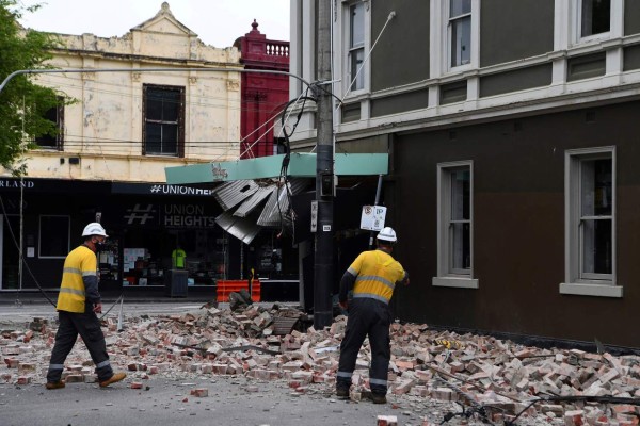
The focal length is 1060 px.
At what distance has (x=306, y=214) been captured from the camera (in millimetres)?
18547

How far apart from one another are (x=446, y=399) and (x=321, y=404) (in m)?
1.36

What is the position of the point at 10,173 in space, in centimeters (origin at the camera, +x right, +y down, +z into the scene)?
(-941, -121, 3222)

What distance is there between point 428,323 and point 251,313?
327 centimetres

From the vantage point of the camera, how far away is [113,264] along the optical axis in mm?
35031

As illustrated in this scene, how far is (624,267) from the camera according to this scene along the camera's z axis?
14344 millimetres

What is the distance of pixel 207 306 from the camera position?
70.6ft

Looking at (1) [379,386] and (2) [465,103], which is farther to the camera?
(2) [465,103]

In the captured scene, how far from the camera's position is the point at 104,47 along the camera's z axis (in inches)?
1326

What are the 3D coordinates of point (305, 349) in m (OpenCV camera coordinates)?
(-0.20, 1.88, 14.57)

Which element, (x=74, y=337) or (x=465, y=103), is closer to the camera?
(x=74, y=337)

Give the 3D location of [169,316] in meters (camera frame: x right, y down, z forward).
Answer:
(-3.09, 2.13, 21.75)

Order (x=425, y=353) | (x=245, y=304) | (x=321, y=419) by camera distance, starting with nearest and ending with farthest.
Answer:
(x=321, y=419), (x=425, y=353), (x=245, y=304)

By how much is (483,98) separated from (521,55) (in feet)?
3.27

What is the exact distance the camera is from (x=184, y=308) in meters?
28.7

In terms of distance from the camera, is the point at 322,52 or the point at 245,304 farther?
the point at 245,304

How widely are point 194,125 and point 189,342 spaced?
19.4 metres

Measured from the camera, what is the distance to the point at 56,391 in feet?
38.1

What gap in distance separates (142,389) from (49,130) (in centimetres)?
1485

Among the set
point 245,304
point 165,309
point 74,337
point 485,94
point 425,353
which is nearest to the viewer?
point 74,337

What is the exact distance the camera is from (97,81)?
33.3 metres

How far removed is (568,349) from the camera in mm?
15031

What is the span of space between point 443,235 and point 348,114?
3819 millimetres
